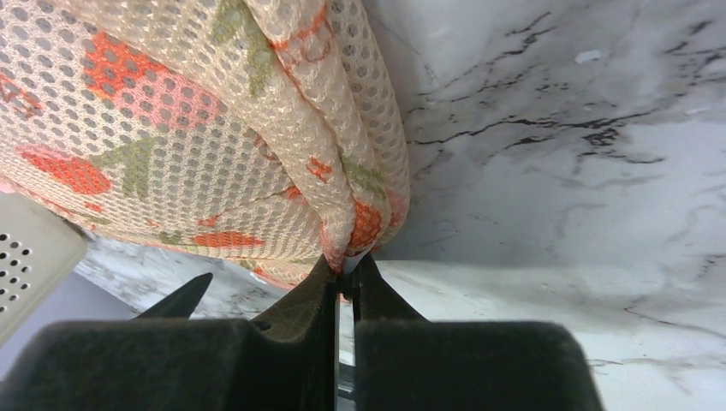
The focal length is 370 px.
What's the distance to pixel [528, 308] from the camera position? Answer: It's roughly 13.3 cm from the lens.
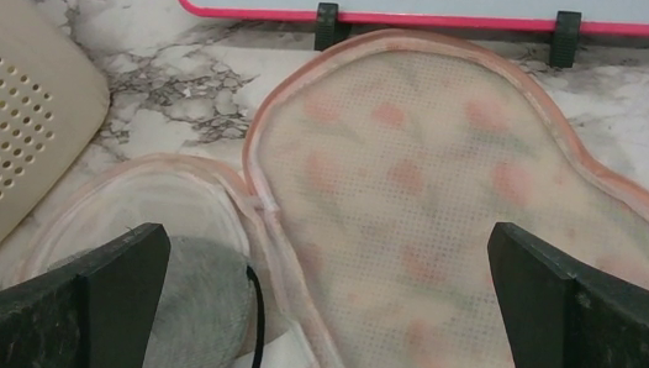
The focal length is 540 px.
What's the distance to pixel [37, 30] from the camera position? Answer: It's roughly 34.7 cm from the lens.
